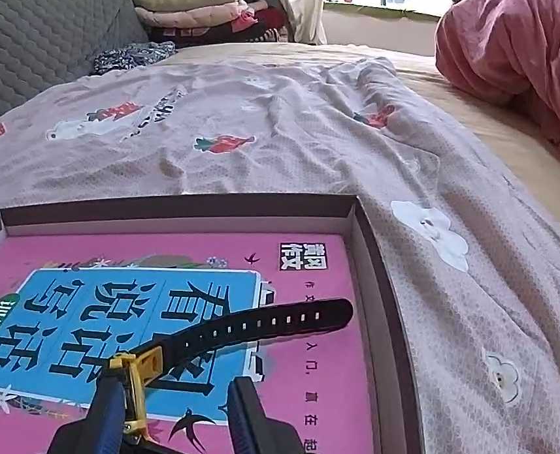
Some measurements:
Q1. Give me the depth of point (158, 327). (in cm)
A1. 20.7 centimetres

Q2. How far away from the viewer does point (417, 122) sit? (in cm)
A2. 48.2 centimetres

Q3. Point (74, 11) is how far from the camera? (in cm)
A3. 114.8 centimetres

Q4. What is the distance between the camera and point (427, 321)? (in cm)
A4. 22.5 centimetres

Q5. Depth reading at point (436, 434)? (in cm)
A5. 15.3 centimetres

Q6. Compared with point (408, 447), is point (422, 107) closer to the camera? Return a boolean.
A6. False

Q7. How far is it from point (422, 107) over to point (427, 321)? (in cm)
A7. 41.5 centimetres

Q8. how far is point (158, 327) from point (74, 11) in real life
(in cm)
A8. 140.7 centimetres

